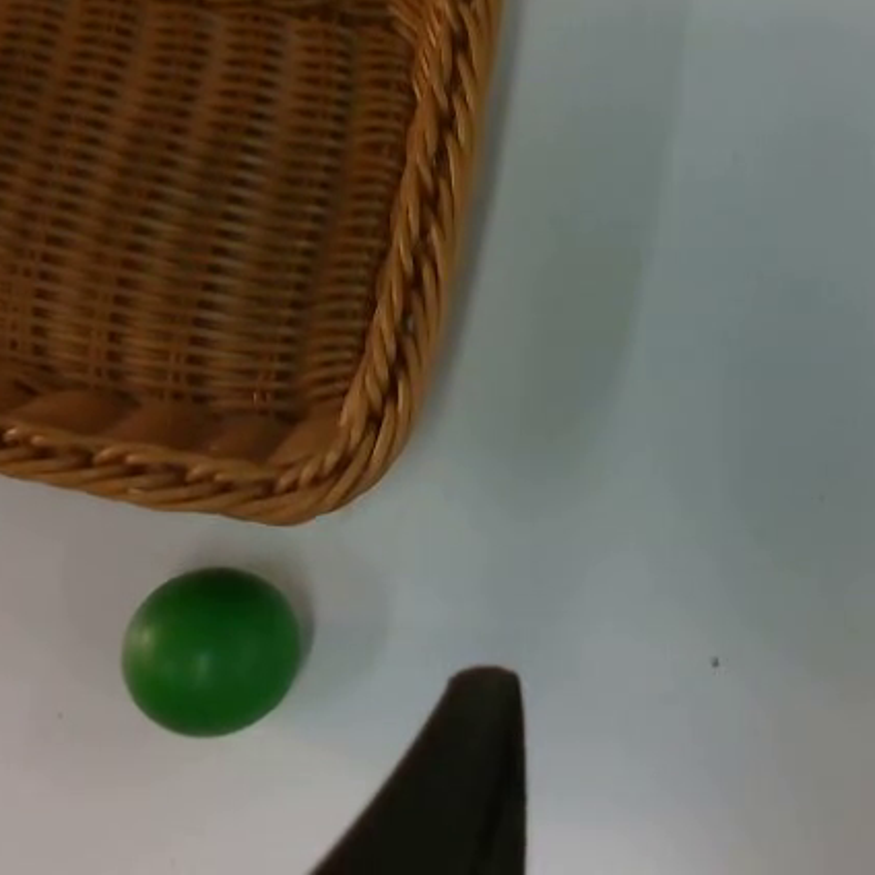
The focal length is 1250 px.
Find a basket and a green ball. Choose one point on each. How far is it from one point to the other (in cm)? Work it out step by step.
Basket: pixel (426, 217), depth ≈ 31.5 cm
Green ball: pixel (211, 651), depth ≈ 32.0 cm
Gap in the image plane ≈ 12.2 cm
Depth gap = 32.0 - 31.5 = 0.5 cm
Distance = √(gap in the image plane² + depth gap²) = √(12.2² + 0.5²) = 12.2 cm
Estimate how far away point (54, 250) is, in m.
0.371
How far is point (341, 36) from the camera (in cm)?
38.7
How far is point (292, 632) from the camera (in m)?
0.336
